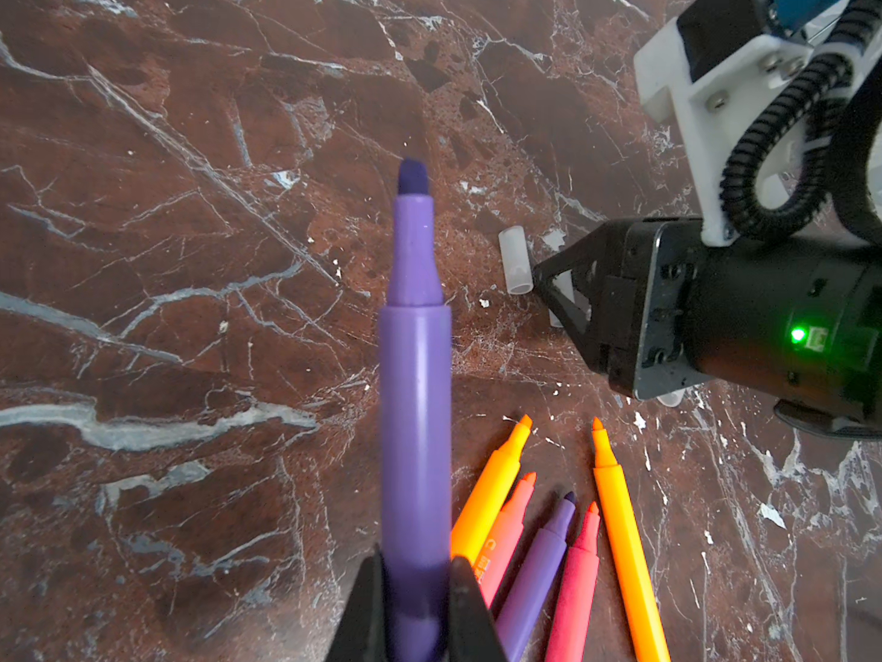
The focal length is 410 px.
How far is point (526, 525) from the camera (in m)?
0.21
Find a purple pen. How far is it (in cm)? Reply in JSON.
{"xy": [414, 314], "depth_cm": 7.4}
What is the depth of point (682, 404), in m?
0.28
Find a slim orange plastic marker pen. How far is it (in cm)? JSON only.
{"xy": [635, 583], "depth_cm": 21.6}
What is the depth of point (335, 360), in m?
0.19
